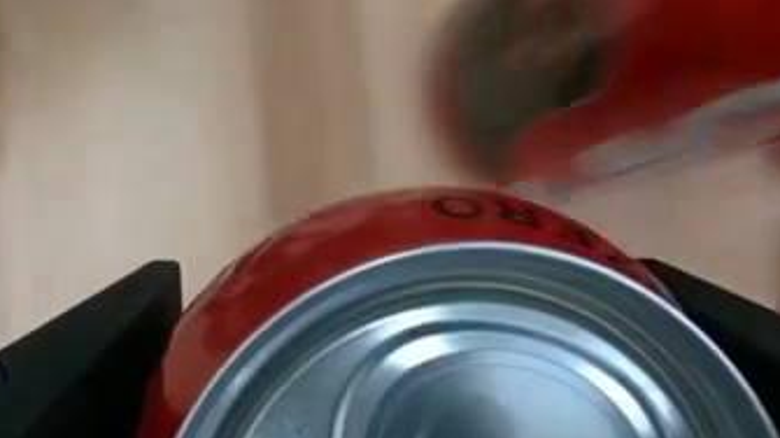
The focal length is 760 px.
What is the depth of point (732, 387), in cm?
7.1
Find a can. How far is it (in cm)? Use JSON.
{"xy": [448, 401], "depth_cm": 7.0}
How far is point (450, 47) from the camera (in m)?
0.355
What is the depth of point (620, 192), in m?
0.373
